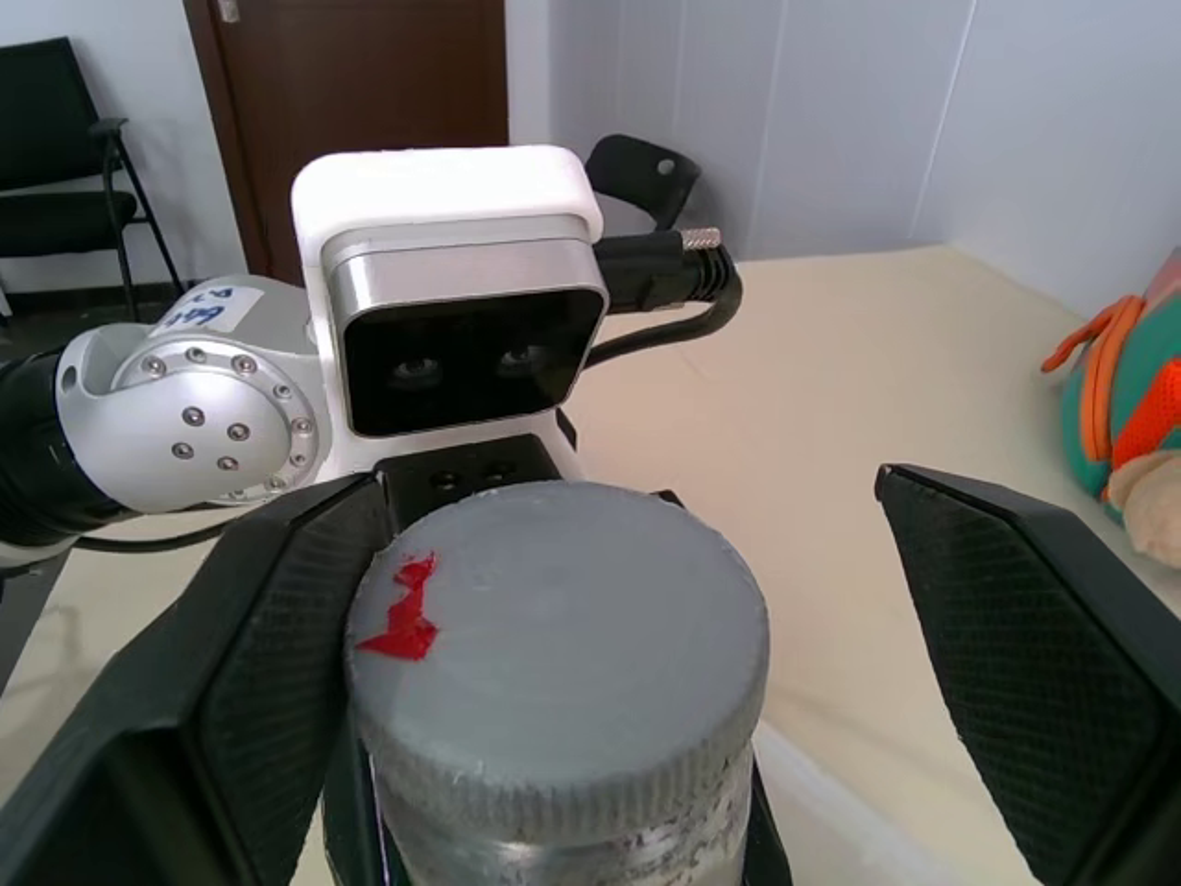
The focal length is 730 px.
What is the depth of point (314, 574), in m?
0.073
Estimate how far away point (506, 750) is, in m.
0.067
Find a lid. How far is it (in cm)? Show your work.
Pixel: (554, 646)
Edge pixels: (349, 674), (769, 646)
Size in pixels = sqrt((769 - 349)^2 + (674 - 646)^2) = 421 px
Actual size ≈ 4.4 cm
Depth = focal length * actual size / size in pixels = 730 * 4.4 / 421 = 7.6 cm
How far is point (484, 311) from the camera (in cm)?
11.1
